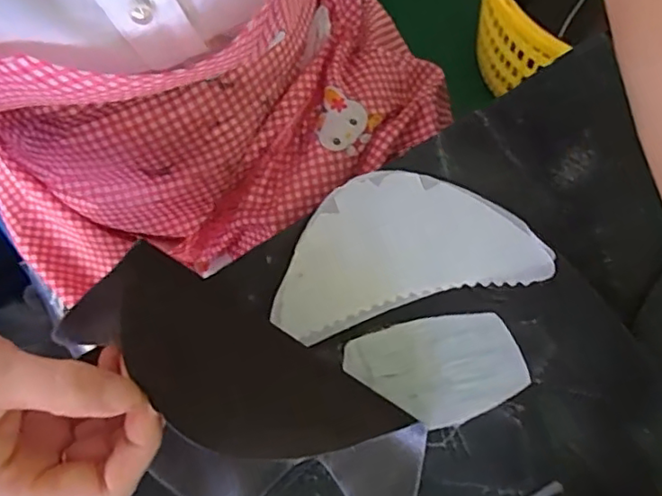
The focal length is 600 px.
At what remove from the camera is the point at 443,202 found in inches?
13.22

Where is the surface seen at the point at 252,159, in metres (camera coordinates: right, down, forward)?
(-0.056, -0.064, 0.429)

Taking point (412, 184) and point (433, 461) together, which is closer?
point (433, 461)

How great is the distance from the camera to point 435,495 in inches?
11.29

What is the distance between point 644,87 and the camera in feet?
0.827

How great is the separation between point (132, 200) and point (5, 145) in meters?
0.106

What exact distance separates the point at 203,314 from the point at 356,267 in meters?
0.087

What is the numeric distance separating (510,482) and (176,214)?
29.2cm

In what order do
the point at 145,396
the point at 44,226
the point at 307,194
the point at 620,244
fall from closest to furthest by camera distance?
the point at 145,396 → the point at 620,244 → the point at 307,194 → the point at 44,226

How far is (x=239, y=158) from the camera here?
1.381ft

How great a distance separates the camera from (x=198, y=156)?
0.406 m

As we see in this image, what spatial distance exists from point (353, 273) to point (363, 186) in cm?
5.2

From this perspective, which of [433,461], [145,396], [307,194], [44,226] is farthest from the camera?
[44,226]

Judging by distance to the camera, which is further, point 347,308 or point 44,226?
point 44,226

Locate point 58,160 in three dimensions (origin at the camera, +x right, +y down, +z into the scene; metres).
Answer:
(-0.182, -0.059, 0.399)

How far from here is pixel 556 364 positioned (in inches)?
11.93

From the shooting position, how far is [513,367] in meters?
0.303

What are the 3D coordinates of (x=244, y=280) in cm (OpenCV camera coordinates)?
(-4.7, 1.8, 32.5)

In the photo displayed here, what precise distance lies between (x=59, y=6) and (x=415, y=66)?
0.942 ft

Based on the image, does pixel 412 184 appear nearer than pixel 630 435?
No

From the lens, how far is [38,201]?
0.459 m

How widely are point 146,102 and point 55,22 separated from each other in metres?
0.137

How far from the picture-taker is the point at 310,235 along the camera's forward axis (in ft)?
1.080
